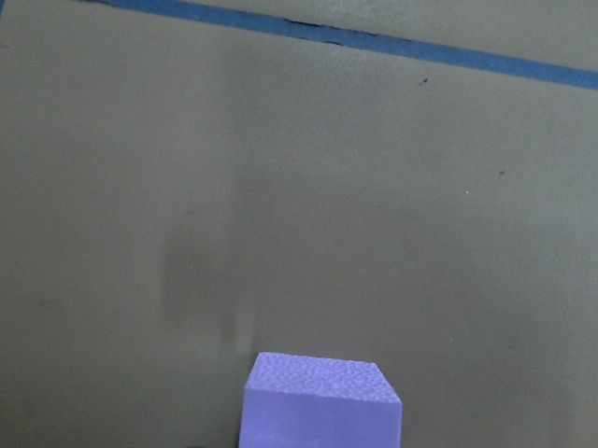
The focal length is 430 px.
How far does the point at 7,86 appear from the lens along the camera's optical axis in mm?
236

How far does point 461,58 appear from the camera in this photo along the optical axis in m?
0.238

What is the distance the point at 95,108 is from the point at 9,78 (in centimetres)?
5.1

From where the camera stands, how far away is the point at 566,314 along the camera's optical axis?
0.746 feet

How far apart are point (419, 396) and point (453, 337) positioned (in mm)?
35

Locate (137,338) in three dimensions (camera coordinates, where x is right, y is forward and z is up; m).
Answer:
(-0.085, 0.225, -0.060)

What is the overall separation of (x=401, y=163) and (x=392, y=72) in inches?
2.02

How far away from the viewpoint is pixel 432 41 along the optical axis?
9.41 inches

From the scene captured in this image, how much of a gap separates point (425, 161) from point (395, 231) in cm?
4.1

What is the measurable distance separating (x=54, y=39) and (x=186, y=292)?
0.520ft

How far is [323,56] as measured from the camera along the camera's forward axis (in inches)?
9.37

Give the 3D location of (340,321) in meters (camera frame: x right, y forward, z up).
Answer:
(0.021, 0.226, -0.052)

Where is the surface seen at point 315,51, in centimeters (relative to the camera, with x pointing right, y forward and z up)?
(0.8, 23.8, 9.4)

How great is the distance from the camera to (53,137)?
0.767 feet

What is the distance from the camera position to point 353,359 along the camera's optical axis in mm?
224

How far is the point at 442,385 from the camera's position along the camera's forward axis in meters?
0.224

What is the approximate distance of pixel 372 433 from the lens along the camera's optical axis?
0.529ft

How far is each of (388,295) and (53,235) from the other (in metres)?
0.180
